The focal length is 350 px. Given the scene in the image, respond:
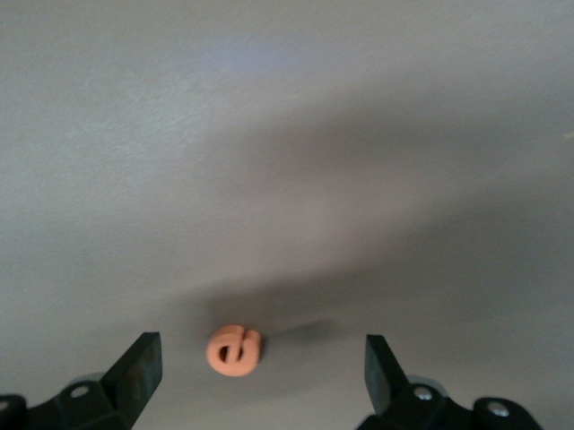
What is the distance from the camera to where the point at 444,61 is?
0.142m

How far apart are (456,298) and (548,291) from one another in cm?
4.3

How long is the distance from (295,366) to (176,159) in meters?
0.121

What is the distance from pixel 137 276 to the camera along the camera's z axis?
0.566ft

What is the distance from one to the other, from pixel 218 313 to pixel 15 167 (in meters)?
0.118

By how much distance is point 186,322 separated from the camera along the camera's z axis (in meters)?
0.178

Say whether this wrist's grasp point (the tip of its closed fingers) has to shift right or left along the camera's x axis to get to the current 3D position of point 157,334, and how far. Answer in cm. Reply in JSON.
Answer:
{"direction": "left", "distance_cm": 4.5}

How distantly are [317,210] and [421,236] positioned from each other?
50mm

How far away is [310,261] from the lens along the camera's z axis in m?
0.167

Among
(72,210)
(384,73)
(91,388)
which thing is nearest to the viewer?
(91,388)

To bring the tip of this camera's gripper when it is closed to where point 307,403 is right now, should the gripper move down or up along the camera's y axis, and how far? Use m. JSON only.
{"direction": "down", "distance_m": 0.042}

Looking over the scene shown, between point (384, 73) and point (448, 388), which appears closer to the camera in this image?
point (384, 73)

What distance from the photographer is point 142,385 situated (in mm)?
130

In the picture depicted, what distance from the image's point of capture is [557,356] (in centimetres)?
17.5

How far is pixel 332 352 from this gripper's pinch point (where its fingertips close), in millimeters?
38

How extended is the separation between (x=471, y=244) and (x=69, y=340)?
0.210m

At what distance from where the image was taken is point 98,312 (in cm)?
17.8

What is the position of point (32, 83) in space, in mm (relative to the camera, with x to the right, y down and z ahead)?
(-113, -58, 151)

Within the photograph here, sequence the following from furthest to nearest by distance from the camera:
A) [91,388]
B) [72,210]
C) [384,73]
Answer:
[72,210] > [384,73] > [91,388]

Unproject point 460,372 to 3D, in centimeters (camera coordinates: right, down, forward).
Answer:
(8.9, 8.1, 17.9)

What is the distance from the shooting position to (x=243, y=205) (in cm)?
16.1

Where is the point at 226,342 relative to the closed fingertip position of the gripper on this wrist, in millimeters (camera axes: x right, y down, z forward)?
(-20, 2, 5)

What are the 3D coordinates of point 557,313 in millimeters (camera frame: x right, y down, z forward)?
(131, 48, 169)

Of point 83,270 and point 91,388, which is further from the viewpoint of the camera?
point 83,270

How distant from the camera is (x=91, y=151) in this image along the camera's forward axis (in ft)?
0.517

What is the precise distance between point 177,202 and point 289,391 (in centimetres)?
11.7

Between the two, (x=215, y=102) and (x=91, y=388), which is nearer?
(x=91, y=388)
